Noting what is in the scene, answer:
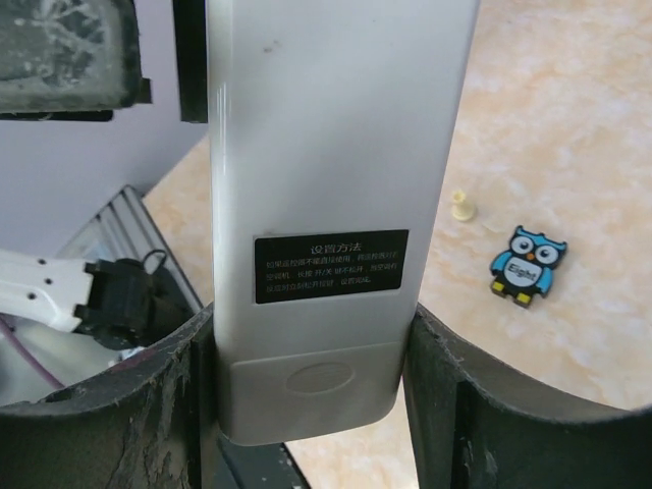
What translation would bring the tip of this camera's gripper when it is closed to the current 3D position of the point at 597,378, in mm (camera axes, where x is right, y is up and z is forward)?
(230, -90, 213)

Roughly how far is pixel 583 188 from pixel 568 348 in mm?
159

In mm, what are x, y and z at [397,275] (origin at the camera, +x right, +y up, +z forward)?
(17, -7, 105)

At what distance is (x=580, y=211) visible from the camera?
0.42m

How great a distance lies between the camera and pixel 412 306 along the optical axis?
112 millimetres

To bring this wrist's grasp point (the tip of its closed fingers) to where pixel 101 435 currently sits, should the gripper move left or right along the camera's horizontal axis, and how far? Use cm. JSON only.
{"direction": "left", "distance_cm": 2.6}

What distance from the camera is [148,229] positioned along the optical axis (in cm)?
68.1

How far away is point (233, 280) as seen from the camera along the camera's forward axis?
3.74 inches

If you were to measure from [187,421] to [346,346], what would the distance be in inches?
1.59

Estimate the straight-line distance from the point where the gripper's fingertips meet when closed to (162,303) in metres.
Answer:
0.43

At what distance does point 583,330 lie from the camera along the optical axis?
0.38m

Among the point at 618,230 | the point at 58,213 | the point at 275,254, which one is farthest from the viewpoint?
the point at 58,213

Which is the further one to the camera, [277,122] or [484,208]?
[484,208]

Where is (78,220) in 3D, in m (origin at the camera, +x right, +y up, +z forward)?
(-0.418, 0.041, 0.743)

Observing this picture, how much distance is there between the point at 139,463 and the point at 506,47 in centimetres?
59.9

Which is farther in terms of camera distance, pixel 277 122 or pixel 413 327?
pixel 413 327

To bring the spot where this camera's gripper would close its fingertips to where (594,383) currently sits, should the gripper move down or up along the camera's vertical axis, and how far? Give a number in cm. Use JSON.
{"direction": "down", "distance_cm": 9.4}

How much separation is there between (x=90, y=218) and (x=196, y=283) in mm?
293

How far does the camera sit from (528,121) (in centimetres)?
48.4

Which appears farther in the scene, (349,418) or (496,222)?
(496,222)

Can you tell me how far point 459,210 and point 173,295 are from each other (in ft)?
1.28

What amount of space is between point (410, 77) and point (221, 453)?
1.596 ft

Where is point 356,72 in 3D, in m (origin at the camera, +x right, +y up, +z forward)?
(0.006, 0.032, 0.082)

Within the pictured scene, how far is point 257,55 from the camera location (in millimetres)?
77

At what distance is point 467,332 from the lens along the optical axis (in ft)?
1.38

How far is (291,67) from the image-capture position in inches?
3.11

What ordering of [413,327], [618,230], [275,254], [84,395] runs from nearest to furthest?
[84,395]
[275,254]
[413,327]
[618,230]
